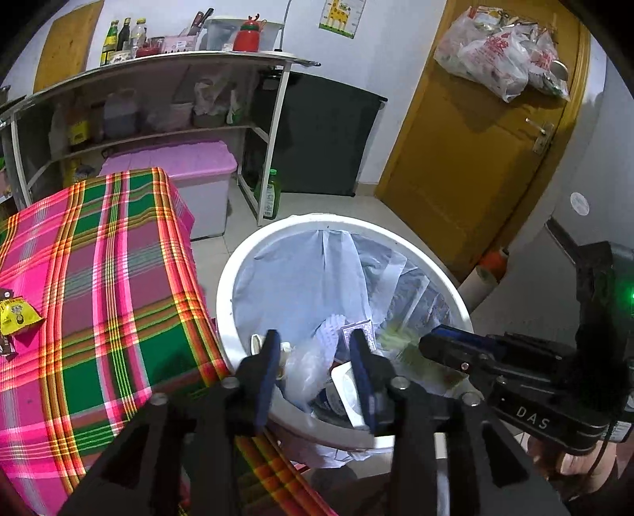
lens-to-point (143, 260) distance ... 17.8 centimeters
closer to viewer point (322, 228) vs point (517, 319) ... Point (322, 228)
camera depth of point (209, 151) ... 79.0 centimeters
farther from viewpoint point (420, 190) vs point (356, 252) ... Point (420, 190)
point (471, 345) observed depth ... 12.9 centimeters
